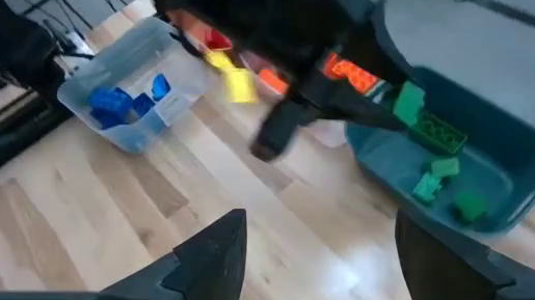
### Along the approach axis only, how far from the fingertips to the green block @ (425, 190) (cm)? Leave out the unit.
26.1

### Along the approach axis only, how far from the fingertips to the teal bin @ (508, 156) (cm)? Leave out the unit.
28.5

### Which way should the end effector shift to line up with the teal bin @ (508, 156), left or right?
right

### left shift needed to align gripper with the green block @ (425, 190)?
nope

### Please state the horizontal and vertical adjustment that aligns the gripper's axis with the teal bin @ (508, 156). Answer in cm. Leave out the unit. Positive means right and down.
25.6, 7.3

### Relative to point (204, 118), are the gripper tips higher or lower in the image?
lower

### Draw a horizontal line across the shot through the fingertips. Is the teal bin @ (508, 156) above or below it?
above

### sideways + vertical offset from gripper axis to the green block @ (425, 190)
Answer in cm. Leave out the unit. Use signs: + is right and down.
15.1, 10.7

